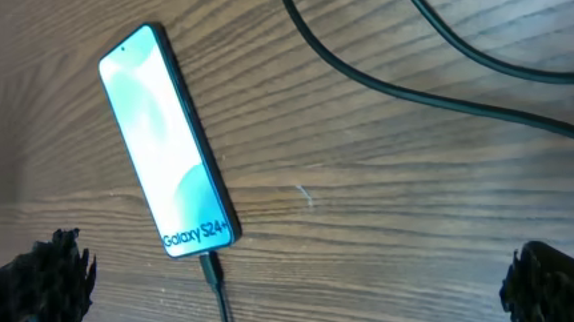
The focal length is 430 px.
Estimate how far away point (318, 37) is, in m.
0.234
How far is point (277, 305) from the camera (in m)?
0.278
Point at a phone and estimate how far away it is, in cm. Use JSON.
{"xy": [163, 133], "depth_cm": 29.8}
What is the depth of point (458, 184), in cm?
20.6
